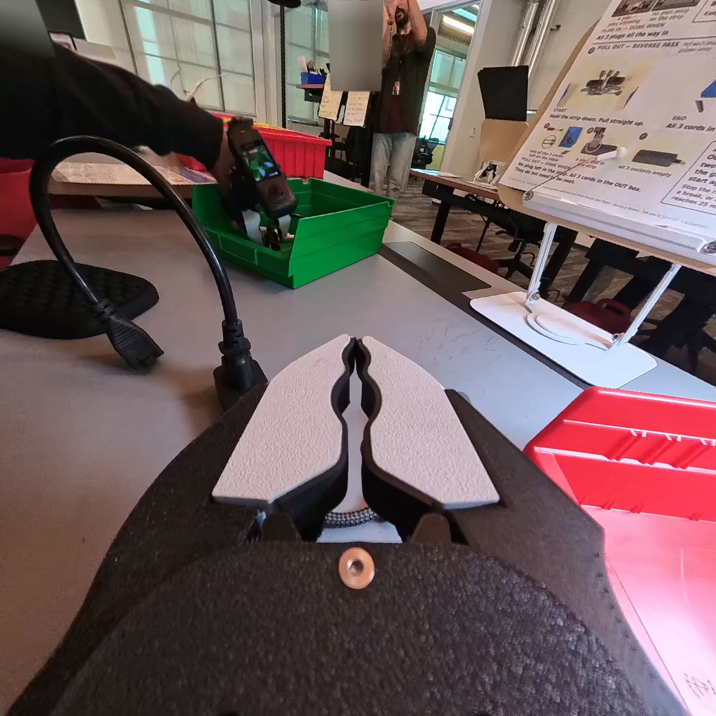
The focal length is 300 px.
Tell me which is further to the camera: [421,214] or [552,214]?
[421,214]

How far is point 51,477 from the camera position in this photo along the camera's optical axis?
0.639 ft

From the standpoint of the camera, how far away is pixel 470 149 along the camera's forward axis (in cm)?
471.1

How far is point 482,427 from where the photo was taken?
8.1 cm

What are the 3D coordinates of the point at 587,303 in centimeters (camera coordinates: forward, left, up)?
(176.8, -135.3, 32.1)

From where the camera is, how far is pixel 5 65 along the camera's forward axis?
27.6cm

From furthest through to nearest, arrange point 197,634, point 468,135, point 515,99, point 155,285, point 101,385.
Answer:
point 468,135 → point 515,99 → point 155,285 → point 101,385 → point 197,634

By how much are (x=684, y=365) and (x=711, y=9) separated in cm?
226.0

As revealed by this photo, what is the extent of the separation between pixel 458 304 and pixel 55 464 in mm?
489

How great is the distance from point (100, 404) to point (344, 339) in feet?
0.79

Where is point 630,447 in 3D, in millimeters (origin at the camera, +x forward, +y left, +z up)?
(192, -174, -57)

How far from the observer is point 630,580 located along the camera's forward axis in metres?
0.19

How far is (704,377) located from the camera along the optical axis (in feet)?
5.78

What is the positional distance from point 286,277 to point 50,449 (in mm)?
311

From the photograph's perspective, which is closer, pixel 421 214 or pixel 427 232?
pixel 427 232

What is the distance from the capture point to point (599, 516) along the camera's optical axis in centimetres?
22.2

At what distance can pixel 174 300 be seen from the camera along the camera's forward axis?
38.1 centimetres
